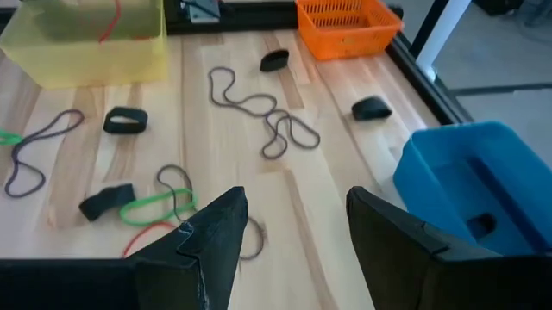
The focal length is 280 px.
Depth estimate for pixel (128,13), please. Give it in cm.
43.2 cm
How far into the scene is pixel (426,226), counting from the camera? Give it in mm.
74 mm
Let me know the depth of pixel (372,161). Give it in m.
0.346 m
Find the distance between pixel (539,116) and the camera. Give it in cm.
169.0 cm
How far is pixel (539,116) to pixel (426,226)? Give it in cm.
226.5 cm
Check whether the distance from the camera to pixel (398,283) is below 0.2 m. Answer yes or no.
Yes
